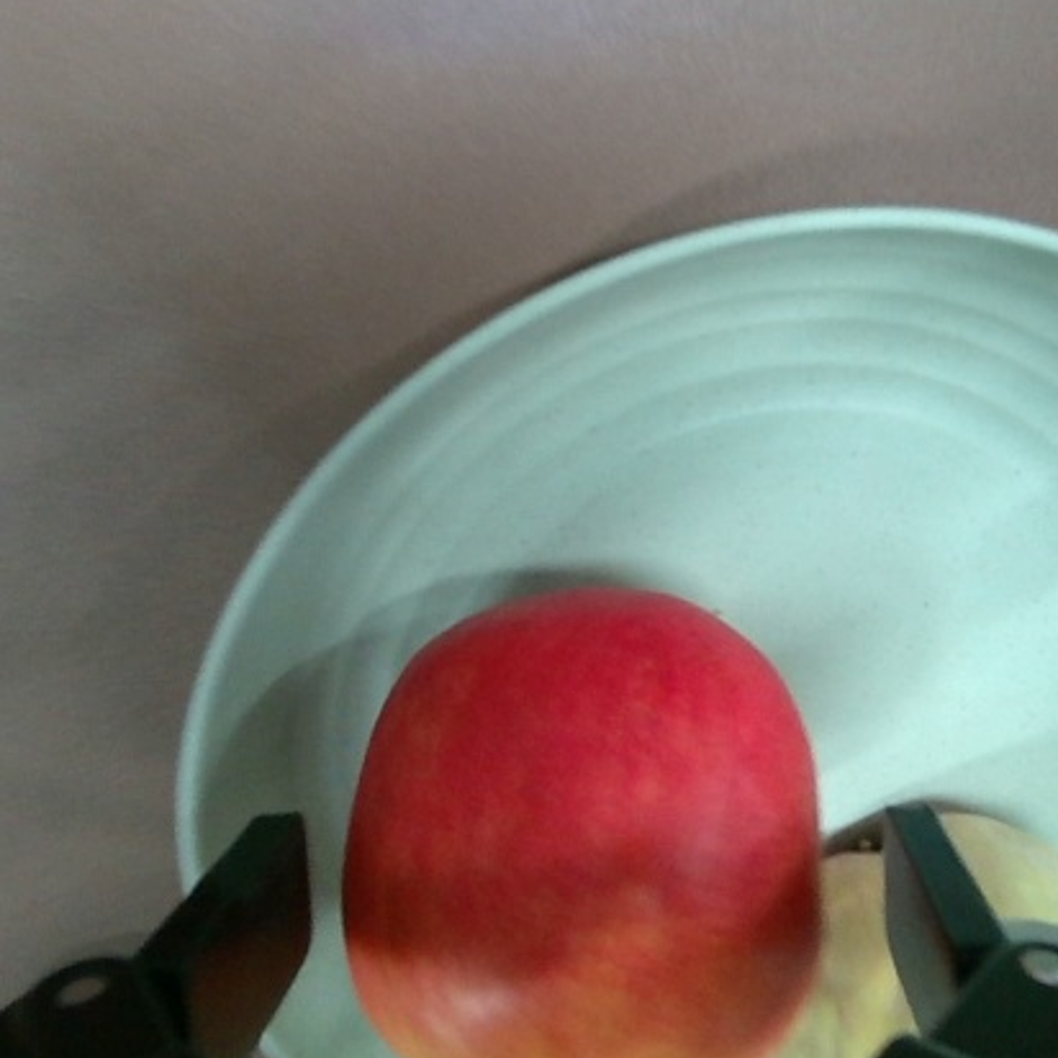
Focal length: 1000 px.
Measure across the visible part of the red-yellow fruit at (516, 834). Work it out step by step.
Actual size ~ 6.2 cm
Opposite edges: (347, 834), (817, 834)
Size in the image = 817 - 347 = 470 px
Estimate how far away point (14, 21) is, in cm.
13.6
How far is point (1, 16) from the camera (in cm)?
13.6
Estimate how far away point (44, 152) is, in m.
0.143
